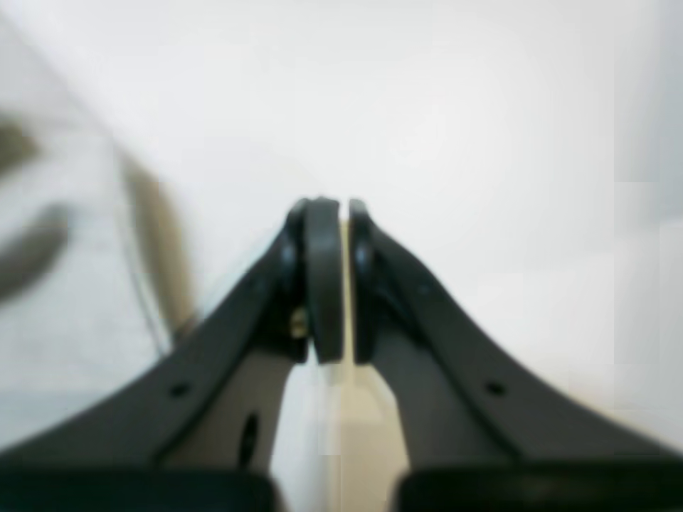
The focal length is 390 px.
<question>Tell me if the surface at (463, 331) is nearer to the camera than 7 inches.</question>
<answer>Yes.</answer>
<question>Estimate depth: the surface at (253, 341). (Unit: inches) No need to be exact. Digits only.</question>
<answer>3</answer>
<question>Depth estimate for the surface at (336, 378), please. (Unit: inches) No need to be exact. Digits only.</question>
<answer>6</answer>
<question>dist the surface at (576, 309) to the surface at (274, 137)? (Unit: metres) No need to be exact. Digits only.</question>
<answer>0.15</answer>
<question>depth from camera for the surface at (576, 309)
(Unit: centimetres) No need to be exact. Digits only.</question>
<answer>17</answer>
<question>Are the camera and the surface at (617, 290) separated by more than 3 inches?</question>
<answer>Yes.</answer>
